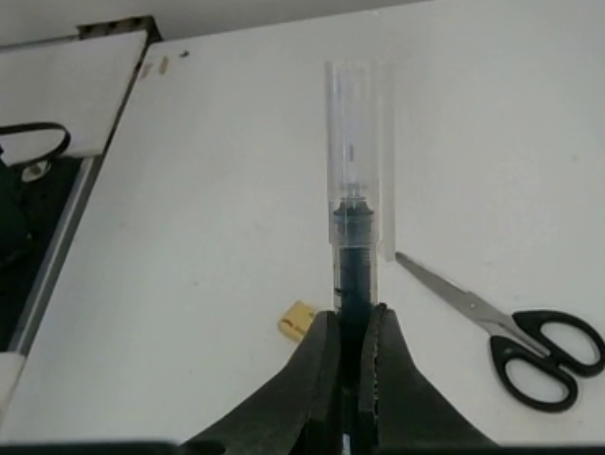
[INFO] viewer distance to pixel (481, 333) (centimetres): 38.8
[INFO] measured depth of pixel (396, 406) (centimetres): 8.7
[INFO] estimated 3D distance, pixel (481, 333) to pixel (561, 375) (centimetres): 5.7
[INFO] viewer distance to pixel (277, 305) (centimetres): 44.4
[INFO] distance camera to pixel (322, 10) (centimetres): 70.1
